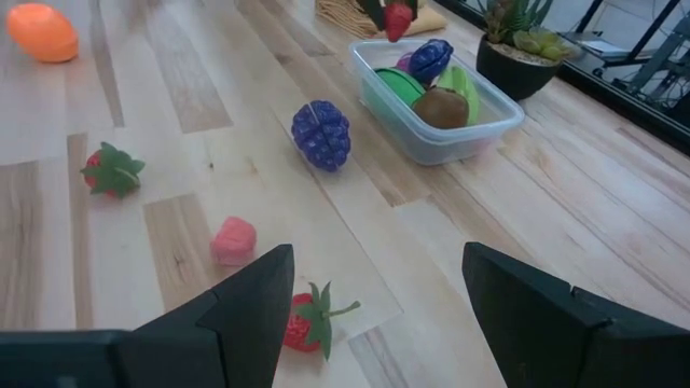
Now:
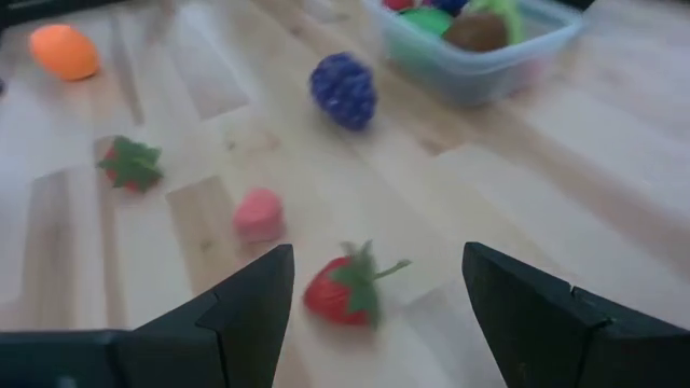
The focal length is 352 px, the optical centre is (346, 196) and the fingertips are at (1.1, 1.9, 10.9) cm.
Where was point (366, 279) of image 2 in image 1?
[324, 315]
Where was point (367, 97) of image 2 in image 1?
[342, 146]
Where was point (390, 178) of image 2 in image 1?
[353, 223]
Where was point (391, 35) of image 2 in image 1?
[369, 87]
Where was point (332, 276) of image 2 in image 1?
[297, 310]
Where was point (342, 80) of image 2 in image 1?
[322, 127]
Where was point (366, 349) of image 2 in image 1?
[314, 376]
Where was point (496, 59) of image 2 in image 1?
[452, 135]
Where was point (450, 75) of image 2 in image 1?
[413, 137]
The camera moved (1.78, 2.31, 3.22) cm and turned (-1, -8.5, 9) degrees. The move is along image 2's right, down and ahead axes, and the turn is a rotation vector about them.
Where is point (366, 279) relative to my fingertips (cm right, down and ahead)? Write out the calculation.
In image 1: (324, 315)
Lens distortion: small
Without the rotation = (324, 315) rotated by (1, 8.5, -9) degrees = (395, 307)
Shift in x = 395 − 366 = 29 px
Pixels from centre = 395 − 346 = 49 px
Depth = (focal length × move right − pixels from centre × move ahead) ÷ shift = (352 × 1.78 − 49 × 3.22) ÷ 29 = (626.56 − 157.78) ÷ 29 = 468.78 ÷ 29 = 16.2 cm
Right of the camera = (x − centre x) × depth ÷ focal length = (366 − 346) × 16.2 ÷ 352 = 0.9 cm
Down from the camera = (y − centre y) × depth ÷ focal length = (279 − 196) × 16.2 ÷ 352 = 3.8 cm
Offset = (right, down, depth) − fingertips = (0.9, 3.8, 16.2) − (1.1, 1.9, 10.9) = (-0.2, 1.9, 5.3) cm
If I closed now, would that point be between the fingertips? no
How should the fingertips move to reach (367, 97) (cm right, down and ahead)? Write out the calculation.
In image 1: (342, 146)
Lens distortion: small
Without the rotation = (342, 146) rotated by (1, 8.5, -9) degrees = (386, 136)
Shift in y = 136 − 97 = 39 px
Pixels from centre = 136 − 196 = -60 px
Depth = (focal length × move down − pixels from centre × move ahead) ÷ shift = (352 × 2.31 − (-60) × 3.22) ÷ 39 = (813.12 − (-193.2)) ÷ 39 = 1006.32 ÷ 39 = 25.8 cm
Right of the camera = (x − centre x) × depth ÷ focal length = (367 − 346) × 25.8 ÷ 352 = 1.5 cm
Down from the camera = (y − centre y) × depth ÷ focal length = (97 − 196) × 25.8 ÷ 352 = -7.3 cm
Offset = (right, down, depth) − fingertips = (1.5, -7.3, 25.8) − (1.1, 1.9, 10.9) = (0.4, -9.2, 14.9) cm
If I closed now, would that point be between the fingertips? no
